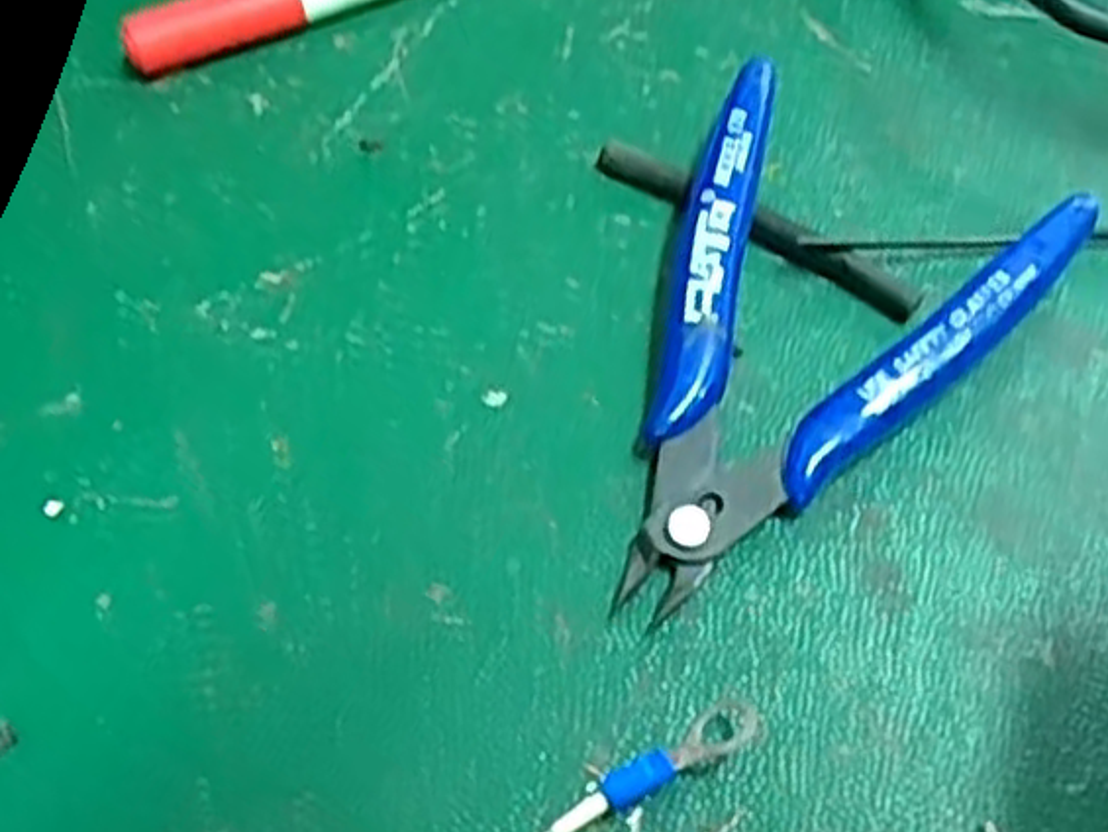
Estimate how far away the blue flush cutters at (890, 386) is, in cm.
23.5
